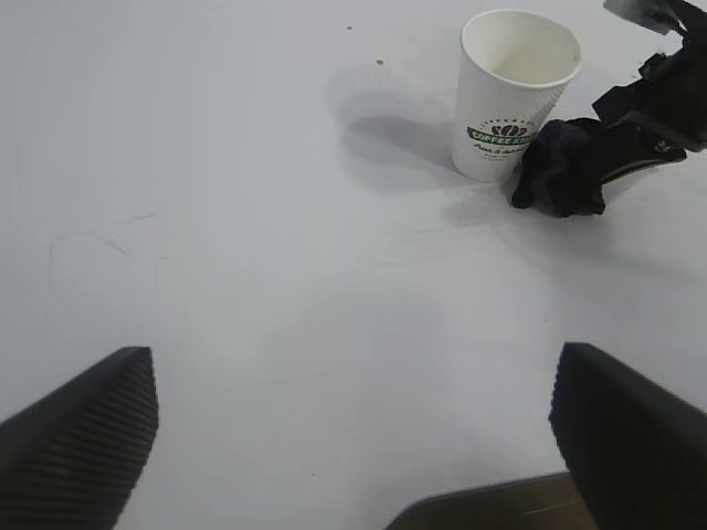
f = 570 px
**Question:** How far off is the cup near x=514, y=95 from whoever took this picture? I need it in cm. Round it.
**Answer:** ~38 centimetres

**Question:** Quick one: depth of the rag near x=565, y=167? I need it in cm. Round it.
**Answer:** ~43 centimetres

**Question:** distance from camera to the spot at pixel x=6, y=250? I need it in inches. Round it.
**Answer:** ~16 inches

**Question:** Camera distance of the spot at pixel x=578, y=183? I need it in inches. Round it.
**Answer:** ~17 inches

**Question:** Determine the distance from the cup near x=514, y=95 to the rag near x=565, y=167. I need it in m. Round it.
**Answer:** ~0.08 metres

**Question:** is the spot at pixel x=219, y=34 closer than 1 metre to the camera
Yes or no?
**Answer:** yes

